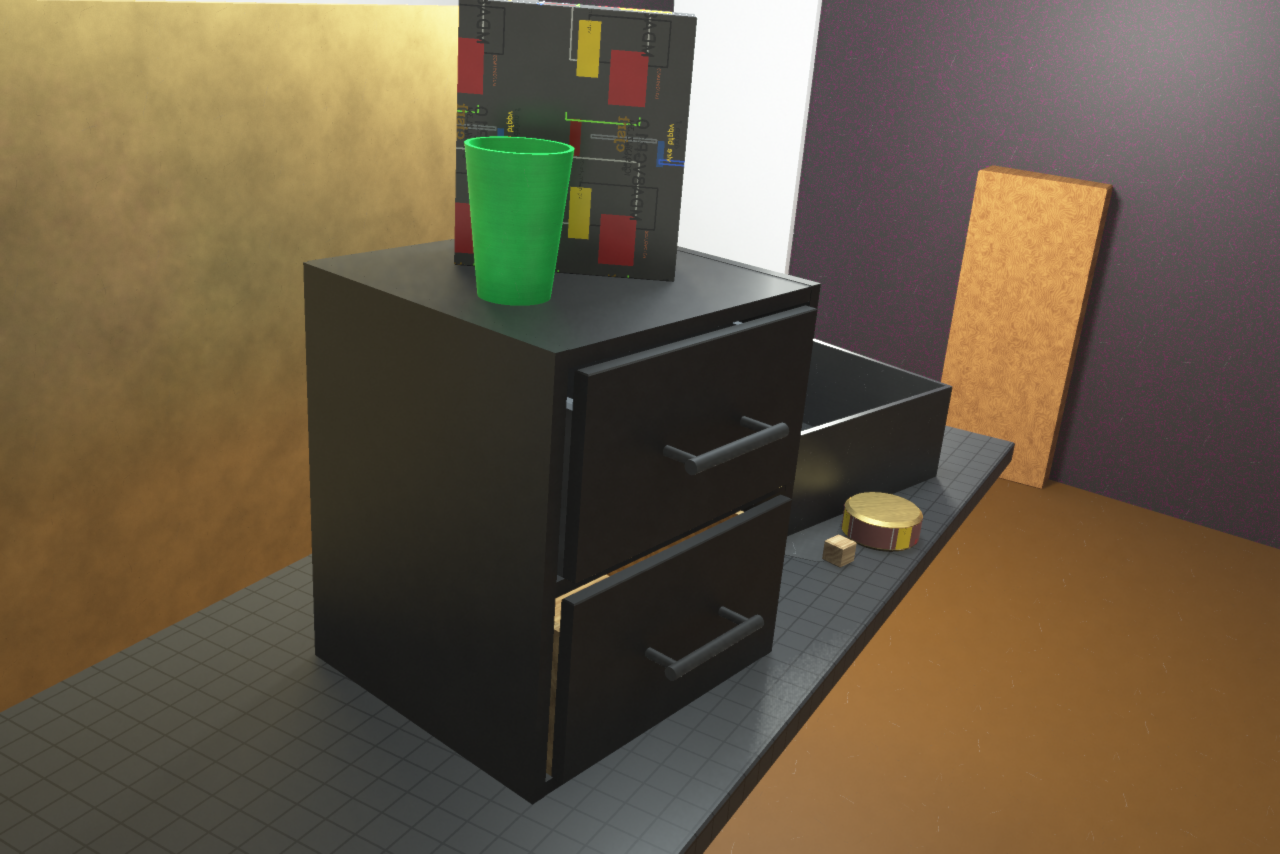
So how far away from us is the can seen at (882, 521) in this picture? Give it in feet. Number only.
4.1
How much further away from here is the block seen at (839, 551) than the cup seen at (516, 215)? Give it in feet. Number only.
1.4
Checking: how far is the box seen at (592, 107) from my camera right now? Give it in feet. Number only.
2.8
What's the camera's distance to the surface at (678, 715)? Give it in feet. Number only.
3.2
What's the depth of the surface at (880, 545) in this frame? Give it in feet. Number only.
4.2
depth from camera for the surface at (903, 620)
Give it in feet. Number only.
8.9
